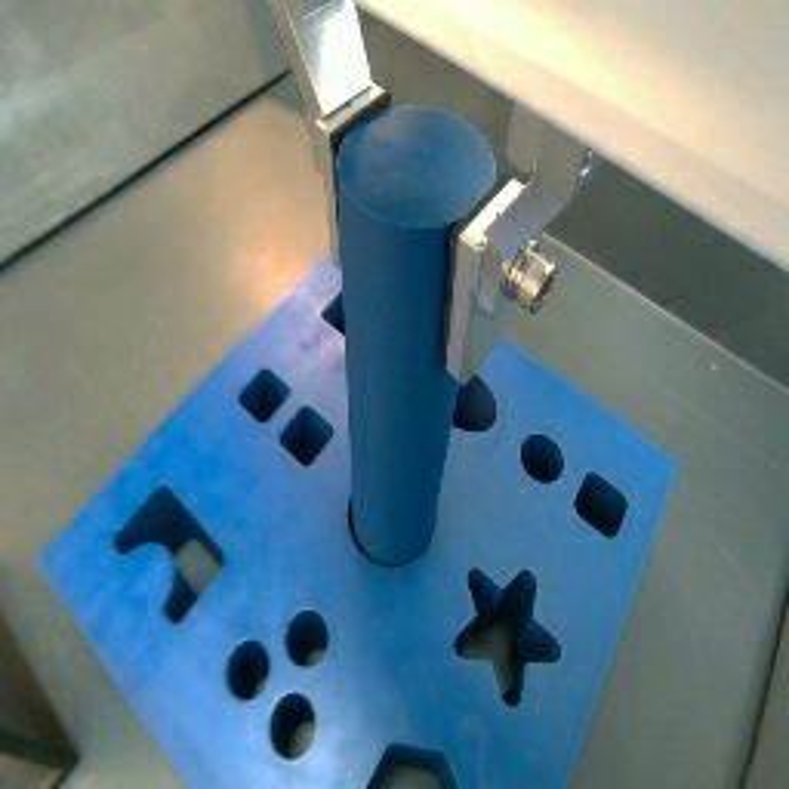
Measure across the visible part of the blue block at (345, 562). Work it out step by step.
Physical span ≈ 24.1 cm
Edges: (126, 462), (603, 680)
Apparent span = sqrt((603 - 126)^2 + (680 - 462)^2) = 524 px
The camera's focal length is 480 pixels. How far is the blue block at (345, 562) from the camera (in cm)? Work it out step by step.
Depth = focal length * physical span / apparent span = 480 * 24.1 / 524 = 22.1 cm
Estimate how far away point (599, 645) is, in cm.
21.1
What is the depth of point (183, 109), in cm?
46.2
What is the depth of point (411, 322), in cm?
12.6
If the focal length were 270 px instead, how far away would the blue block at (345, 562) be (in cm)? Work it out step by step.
Depth = focal length * physical span / apparent span = 270 * 24.1 / 524 = 12.4 cm
